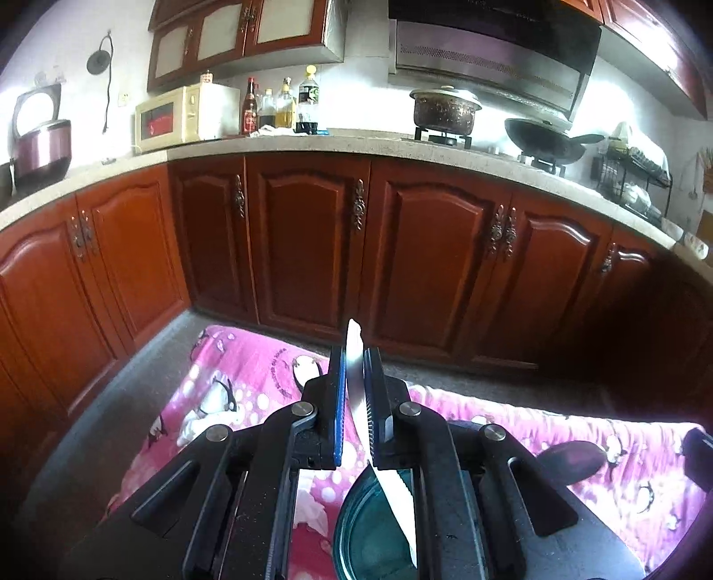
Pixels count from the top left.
What's the 3D distance the point at (577, 328) to the pink penguin cloth at (250, 370)? Give it in cm. -> 104.0 centimetres.
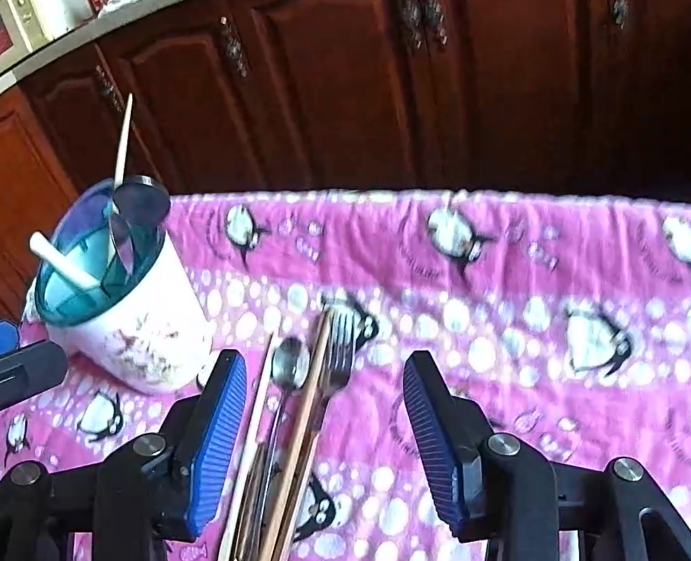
What's the 3D distance the point at (550, 46) to the point at (190, 110)? Give it in cm. -> 86.0 centimetres.
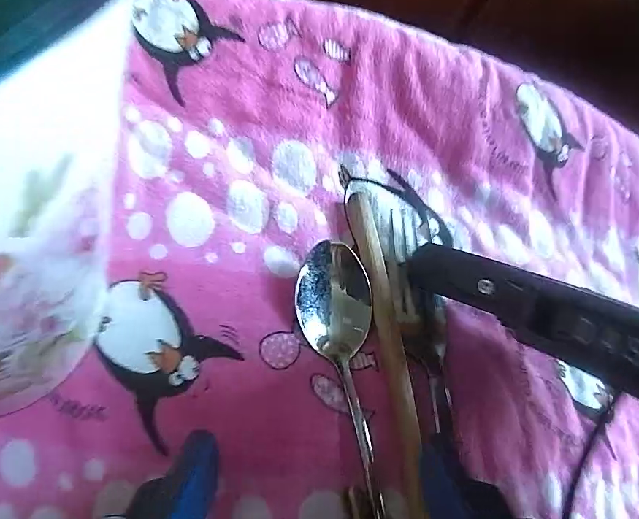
What's the 3D distance the point at (602, 403) to the pink penguin cloth at (251, 99)? Give it in cm. -> 21.1 centimetres.
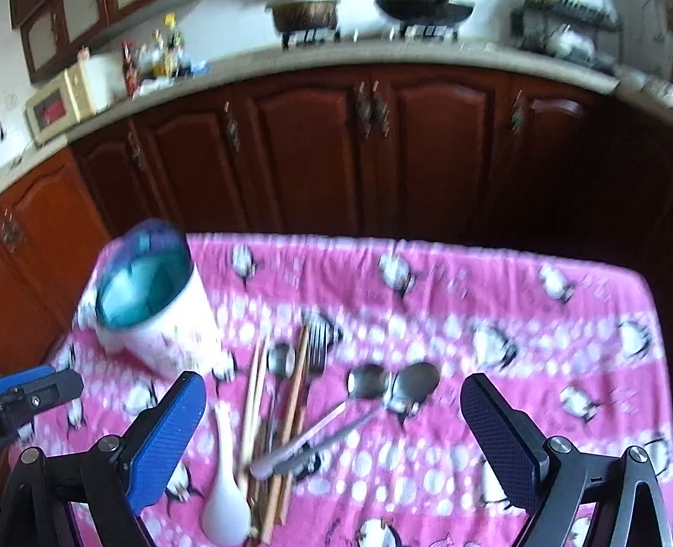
What's the 3D distance the point at (304, 391) to the fork at (318, 343)? Give it in cm. -> 5.8 centimetres.
